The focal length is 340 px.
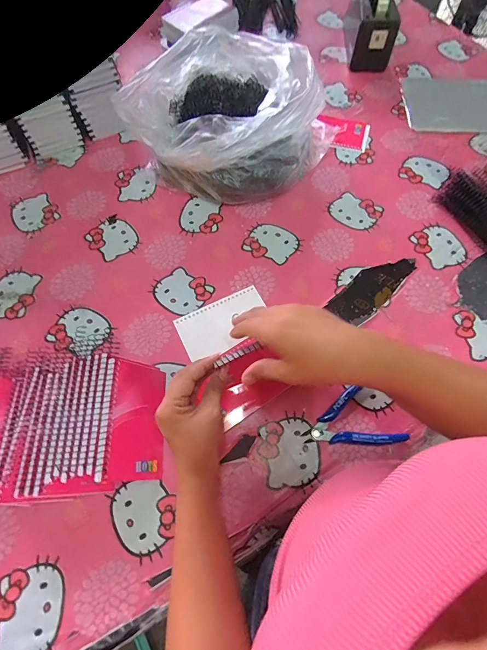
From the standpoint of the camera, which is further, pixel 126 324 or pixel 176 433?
pixel 126 324

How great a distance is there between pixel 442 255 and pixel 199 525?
50.9cm

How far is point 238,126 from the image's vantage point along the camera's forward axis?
474mm

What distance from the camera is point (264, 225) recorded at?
0.561 meters

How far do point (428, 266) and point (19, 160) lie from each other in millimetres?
739

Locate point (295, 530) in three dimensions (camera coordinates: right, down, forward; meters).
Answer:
(0.045, 0.178, 0.293)

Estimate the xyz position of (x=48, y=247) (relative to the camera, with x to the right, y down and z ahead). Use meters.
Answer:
(-0.316, -0.126, 0.550)

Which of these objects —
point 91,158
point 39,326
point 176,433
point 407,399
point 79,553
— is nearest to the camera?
point 407,399

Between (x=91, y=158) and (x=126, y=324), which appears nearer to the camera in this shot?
(x=126, y=324)

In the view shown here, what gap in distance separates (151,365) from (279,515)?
243mm

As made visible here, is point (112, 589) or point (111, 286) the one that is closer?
point (112, 589)

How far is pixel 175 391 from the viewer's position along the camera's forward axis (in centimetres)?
34.2

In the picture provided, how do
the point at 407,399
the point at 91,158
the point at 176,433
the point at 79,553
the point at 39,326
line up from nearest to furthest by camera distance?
1. the point at 407,399
2. the point at 176,433
3. the point at 79,553
4. the point at 39,326
5. the point at 91,158

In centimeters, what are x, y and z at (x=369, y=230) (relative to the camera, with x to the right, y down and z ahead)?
(20.7, -15.5, 55.6)

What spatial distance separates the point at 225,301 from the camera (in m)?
0.506

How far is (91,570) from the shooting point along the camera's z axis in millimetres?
365

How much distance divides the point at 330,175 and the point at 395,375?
44.8cm

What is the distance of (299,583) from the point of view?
0.643ft

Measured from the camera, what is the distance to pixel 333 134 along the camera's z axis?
2.138 feet

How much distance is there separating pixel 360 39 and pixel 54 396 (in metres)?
0.861

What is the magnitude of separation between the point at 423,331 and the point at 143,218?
18.65 inches

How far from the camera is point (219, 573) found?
0.959 feet

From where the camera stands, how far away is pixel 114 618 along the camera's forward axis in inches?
13.66
